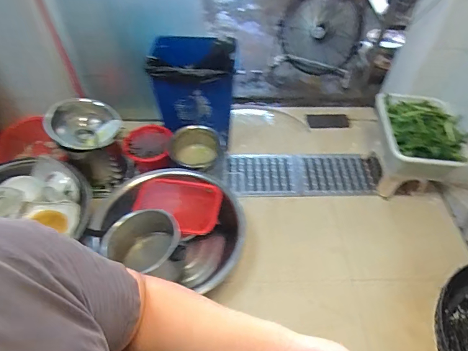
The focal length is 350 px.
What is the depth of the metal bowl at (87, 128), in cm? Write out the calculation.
Edge pixels: (42, 124), (122, 124)
Real size ≈ 38.4 cm
Size in the image = 122 - 42 = 80 px
Depth = focal length · real size / size in the image = 350 · 38.4 / 80 = 168.0 cm
